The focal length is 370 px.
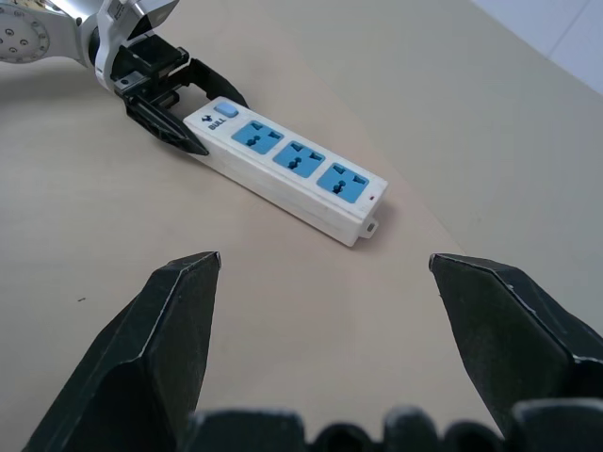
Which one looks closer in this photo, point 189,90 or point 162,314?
point 162,314

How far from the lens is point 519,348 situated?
0.067 meters

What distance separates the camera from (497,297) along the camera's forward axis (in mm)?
73

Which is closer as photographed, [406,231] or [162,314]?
[162,314]

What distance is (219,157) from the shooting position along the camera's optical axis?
31.7 cm

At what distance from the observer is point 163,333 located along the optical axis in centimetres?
6.3

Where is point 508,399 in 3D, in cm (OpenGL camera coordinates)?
(4.1, -3.3, -7.1)

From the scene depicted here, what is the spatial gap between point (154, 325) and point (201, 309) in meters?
0.022

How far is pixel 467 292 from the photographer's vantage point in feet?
0.279

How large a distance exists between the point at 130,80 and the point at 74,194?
104 mm

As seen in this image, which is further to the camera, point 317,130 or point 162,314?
point 317,130

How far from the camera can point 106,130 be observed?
33.9 cm

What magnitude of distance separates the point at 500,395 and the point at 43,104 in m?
0.415

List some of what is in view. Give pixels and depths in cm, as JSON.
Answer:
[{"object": "power strip", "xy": [293, 180], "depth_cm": 29.6}]

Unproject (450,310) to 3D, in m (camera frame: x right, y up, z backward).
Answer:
(0.039, -0.022, -0.095)

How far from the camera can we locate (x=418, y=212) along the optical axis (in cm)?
34.2

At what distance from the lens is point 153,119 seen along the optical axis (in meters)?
0.306

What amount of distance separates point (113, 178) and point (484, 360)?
1.003 ft
